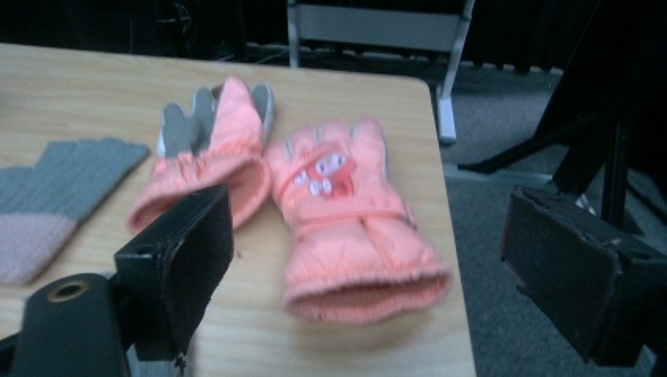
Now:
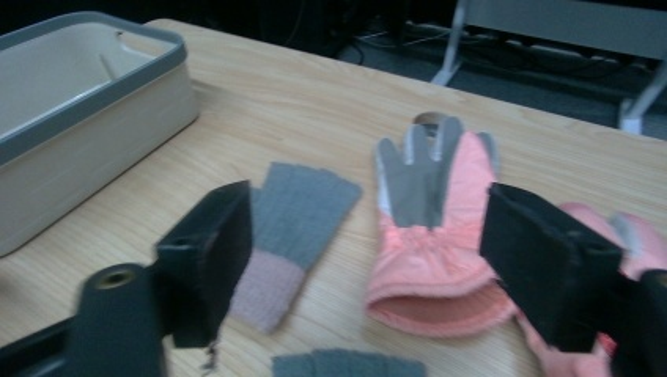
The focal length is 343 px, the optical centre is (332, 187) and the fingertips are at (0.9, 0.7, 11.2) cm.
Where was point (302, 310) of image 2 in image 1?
[72, 256]
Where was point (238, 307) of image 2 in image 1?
out of view
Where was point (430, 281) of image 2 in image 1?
[179, 185]
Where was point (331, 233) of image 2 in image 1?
[110, 186]
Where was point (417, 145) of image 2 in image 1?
[200, 102]
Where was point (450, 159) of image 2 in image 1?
[218, 103]
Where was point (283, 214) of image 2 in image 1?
[56, 180]
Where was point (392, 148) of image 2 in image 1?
[177, 109]
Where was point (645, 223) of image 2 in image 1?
[372, 121]
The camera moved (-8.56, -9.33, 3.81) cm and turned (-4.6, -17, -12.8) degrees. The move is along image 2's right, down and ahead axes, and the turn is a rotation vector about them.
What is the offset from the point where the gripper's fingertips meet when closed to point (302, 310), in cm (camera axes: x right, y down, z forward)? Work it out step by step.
In image 1: (72, 256)
Lens distortion: small
With the camera's turn undone = (72, 256) rotated by (4.6, 17, 12.8) degrees = (202, 180)
Disparity in y = 180 - 310 = -130 px
Pixels from centre = 180 - 187 = -7 px
Depth = (focal length * move down - pixels from centre * move ahead) / disparity = (343 * (-9.33) - (-7) * 3.81) / (-130) = (-3200.19 - (-26.67)) / (-130) = -3173.52 / (-130) = 24.4 cm
Right of the camera = (x - centre x) * depth / focal length = (302 - 332) * 24.4 / 343 = -2.1 cm
Down from the camera = (y - centre y) * depth / focal length = (310 - 187) * 24.4 / 343 = 8.7 cm
From the fingertips = (right, down, depth) - fingertips = (-2.1, 8.7, 24.4) - (0.9, 0.7, 11.2) = (-3.0, 8.0, 13.2) cm
Would the fingertips close on that exact spot? no
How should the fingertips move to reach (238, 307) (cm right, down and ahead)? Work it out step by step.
In image 1: out of view, so can't triangulate
Depth by eye ~ 23.1 cm
Right of the camera = (x - centre x) * depth / focal length = (238 - 332) * 23.1 / 343 = -6.3 cm
Down from the camera = (y - centre y) * depth / focal length = (307 - 187) * 23.1 / 343 = 8.1 cm
From the fingertips = (right, down, depth) - fingertips = (-6.3, 8.1, 23.1) - (0.9, 0.7, 11.2) = (-7.2, 7.4, 11.9) cm
Would the fingertips close on that exact spot? no
